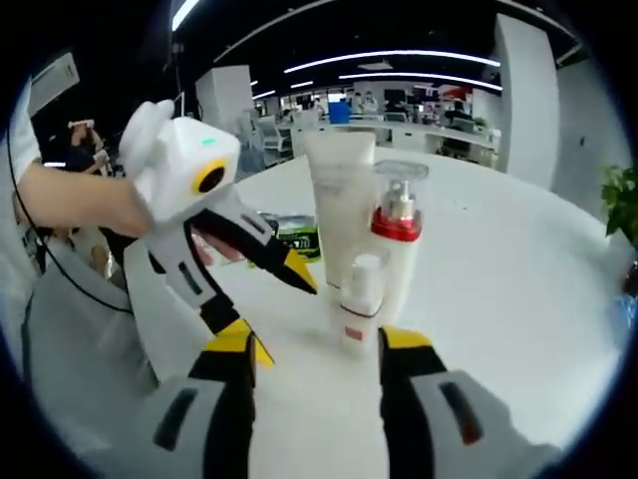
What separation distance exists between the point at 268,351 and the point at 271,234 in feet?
0.407

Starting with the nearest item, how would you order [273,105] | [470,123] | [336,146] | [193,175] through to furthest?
[193,175]
[336,146]
[470,123]
[273,105]

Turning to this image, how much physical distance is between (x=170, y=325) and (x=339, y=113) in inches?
119.39

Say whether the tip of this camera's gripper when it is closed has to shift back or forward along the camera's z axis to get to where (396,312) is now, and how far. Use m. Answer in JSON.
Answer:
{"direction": "forward", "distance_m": 0.055}

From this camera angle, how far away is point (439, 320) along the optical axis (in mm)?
196

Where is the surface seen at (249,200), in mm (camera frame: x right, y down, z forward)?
(-184, -104, 544)

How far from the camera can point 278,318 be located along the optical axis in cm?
22.9

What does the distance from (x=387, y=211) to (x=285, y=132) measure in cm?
351.5

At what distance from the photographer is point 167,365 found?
0.168m

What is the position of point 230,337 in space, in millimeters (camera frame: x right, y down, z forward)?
(-44, 50, 91)

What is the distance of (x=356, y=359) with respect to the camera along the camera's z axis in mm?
178

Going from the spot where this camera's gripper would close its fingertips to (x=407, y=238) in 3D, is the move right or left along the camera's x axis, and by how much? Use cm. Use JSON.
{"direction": "right", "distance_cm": 5.0}

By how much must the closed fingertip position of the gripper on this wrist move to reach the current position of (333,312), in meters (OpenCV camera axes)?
(0.007, 0.030, 0.103)

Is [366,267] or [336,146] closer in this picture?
[366,267]

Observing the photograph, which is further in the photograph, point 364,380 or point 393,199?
point 364,380

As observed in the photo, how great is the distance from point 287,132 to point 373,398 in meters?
3.588

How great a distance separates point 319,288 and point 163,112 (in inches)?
9.79

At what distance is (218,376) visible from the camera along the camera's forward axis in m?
0.062

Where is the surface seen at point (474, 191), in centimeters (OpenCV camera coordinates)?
(45.6, -13.7, 47.1)

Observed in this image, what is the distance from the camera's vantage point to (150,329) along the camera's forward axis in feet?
0.689

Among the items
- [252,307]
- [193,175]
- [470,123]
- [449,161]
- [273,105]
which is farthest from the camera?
[273,105]

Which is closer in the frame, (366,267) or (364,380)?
(366,267)

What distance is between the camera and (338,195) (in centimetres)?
16.2

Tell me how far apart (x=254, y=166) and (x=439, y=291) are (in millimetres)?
3637

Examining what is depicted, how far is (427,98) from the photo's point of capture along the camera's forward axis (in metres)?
3.400

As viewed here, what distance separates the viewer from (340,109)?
8.257ft

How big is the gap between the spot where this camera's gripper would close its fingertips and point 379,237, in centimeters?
6.7
